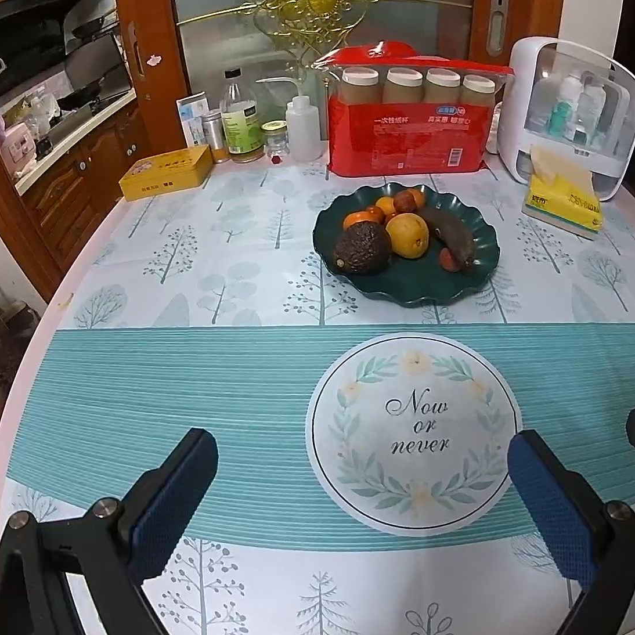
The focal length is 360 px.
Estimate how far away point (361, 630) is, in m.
0.208
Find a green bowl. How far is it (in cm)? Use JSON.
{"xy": [410, 281], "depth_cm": 42.2}
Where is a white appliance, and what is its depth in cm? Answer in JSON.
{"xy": [542, 114], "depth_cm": 54.1}
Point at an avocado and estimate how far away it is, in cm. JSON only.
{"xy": [361, 249], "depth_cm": 38.7}
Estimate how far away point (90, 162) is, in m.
1.171
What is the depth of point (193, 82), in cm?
57.2
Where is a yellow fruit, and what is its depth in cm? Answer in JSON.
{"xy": [407, 228], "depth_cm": 40.5}
